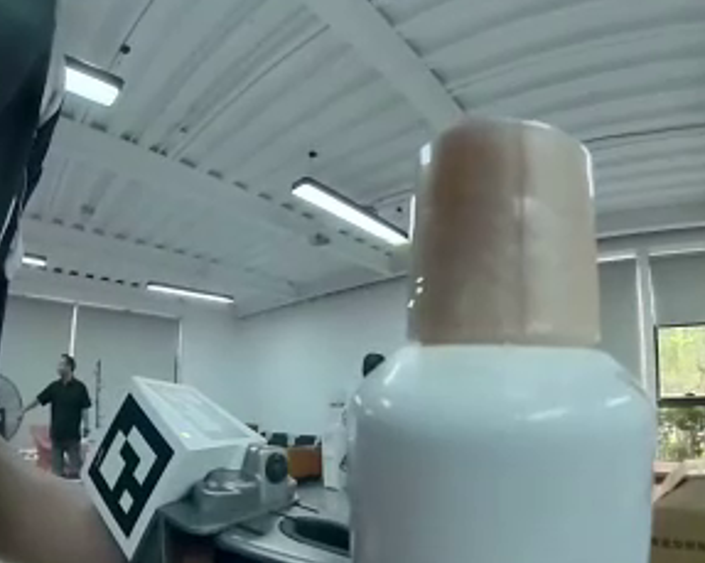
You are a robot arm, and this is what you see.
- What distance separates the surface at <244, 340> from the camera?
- 6.71 m.
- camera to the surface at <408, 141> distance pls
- Around 2.75 m.
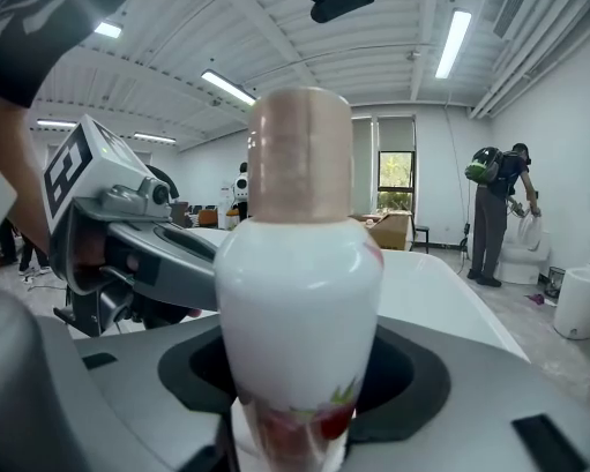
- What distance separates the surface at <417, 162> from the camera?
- 2.71 m.
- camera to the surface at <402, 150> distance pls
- Around 2.88 m.
